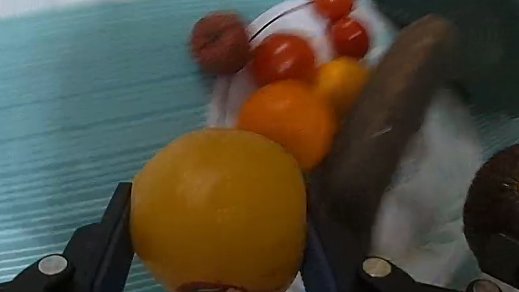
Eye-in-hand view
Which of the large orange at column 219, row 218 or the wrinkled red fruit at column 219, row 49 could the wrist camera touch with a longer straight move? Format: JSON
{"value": "the wrinkled red fruit"}
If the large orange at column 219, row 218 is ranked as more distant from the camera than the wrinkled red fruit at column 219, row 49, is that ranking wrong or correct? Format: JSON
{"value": "wrong"}
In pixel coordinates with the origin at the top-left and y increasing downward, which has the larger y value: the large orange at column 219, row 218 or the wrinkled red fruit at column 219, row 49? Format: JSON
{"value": "the large orange"}
